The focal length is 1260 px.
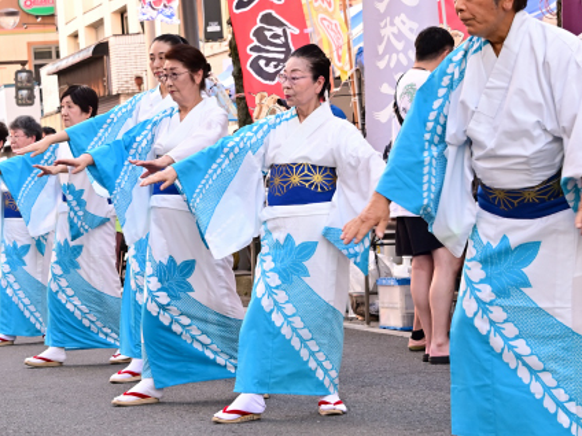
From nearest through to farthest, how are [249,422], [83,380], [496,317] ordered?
[496,317], [249,422], [83,380]

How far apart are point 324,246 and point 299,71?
83 centimetres

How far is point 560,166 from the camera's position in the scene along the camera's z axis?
167 inches

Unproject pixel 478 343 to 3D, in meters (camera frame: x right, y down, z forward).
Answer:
(0.63, 0.42, 4.27)

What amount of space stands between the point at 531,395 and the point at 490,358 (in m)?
0.18

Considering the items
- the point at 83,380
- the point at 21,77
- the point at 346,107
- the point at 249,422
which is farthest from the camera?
the point at 21,77

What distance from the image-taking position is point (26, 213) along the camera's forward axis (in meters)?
9.10

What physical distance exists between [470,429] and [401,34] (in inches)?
205

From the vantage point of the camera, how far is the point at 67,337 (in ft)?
27.5

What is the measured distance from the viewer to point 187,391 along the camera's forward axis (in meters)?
6.86

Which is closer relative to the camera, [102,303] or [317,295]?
[317,295]

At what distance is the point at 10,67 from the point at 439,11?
38198 mm

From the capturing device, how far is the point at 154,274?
6.43 m

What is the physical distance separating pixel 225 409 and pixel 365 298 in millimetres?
4241

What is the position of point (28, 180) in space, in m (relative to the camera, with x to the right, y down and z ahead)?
(-1.92, -0.28, 9.12)

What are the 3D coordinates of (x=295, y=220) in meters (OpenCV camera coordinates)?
(0.02, 0.01, 5.80)

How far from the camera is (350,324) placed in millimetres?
10052

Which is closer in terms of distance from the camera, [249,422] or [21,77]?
[249,422]

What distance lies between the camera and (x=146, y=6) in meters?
16.0

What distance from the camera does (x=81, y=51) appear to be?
3233cm

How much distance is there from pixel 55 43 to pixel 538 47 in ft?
138

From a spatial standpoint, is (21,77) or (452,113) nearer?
(452,113)

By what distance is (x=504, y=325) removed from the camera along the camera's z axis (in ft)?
13.9
